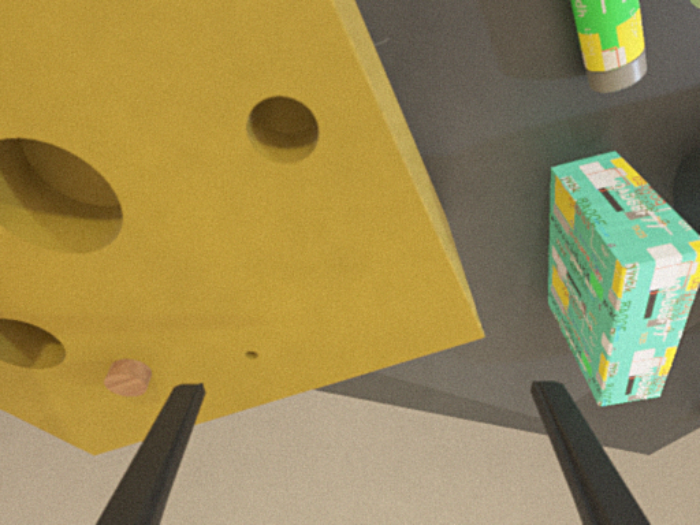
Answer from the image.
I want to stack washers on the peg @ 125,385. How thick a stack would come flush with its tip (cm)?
0.6
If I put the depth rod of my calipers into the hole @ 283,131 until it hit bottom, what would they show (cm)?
1.6
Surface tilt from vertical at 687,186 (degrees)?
0
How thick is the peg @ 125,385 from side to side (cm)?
1.4
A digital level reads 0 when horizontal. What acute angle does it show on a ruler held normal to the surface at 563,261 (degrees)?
0
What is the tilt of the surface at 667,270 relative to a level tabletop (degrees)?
0
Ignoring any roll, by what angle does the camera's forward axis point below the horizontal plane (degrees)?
48
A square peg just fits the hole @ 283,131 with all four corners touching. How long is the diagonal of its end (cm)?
1.6
